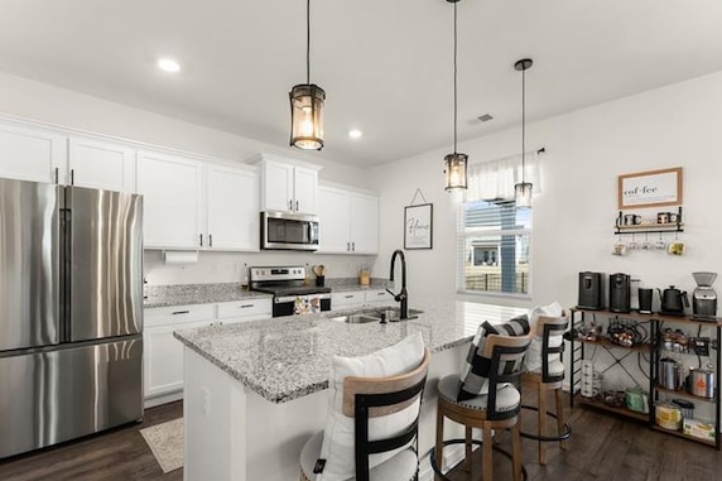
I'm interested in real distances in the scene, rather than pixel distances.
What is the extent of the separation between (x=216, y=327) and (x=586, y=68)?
10.6ft

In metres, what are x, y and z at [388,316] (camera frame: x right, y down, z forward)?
(0.19, 0.53, 2.45)

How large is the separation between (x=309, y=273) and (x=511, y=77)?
334cm

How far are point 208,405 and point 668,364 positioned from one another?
11.0ft

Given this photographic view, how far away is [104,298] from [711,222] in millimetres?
4764

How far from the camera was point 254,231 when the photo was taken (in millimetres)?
4098

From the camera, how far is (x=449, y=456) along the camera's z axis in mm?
2214

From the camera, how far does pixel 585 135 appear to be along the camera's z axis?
3526 mm

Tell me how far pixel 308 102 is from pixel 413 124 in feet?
8.66

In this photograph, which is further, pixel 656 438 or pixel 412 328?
pixel 656 438

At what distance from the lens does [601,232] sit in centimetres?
339

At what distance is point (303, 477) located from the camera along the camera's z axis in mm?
1211

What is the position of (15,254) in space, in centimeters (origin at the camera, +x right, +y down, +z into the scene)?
(-227, 9, 229)

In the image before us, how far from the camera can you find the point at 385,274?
540cm

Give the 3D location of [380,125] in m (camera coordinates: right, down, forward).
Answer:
(0.21, -1.26, 3.95)

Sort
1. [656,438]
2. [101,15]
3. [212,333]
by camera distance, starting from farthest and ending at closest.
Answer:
[656,438], [101,15], [212,333]

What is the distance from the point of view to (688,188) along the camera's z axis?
2972 millimetres

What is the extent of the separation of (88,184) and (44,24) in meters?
1.22

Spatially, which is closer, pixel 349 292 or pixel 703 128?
pixel 703 128

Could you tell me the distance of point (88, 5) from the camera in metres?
2.08

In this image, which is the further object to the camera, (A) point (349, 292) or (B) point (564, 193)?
(A) point (349, 292)

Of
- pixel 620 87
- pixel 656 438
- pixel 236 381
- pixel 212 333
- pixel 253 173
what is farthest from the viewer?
pixel 253 173

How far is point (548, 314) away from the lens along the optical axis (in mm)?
2244
